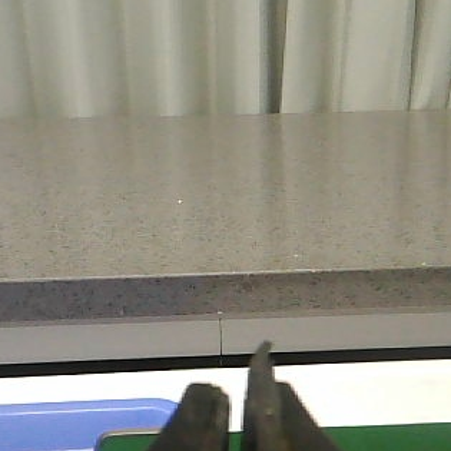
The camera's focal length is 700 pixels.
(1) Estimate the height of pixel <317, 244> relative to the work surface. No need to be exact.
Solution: 9 cm
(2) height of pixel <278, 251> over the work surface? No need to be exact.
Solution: 9 cm
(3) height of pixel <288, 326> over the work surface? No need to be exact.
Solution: 4 cm
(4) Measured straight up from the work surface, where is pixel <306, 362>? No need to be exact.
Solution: 0 cm
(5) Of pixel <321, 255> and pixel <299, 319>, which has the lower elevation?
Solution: pixel <299, 319>
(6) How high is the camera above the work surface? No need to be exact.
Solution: 36 cm
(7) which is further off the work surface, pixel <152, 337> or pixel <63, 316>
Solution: pixel <63, 316>
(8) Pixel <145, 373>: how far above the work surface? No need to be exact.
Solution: 0 cm
